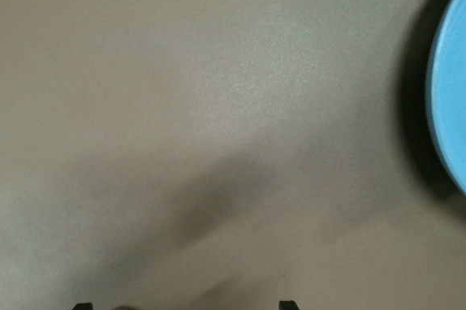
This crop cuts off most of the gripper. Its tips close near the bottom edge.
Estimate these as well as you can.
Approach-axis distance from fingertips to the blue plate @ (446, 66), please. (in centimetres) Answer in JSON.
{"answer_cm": 4.0}

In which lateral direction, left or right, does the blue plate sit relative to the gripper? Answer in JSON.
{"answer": "right"}

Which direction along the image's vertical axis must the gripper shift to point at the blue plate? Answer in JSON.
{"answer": "up"}

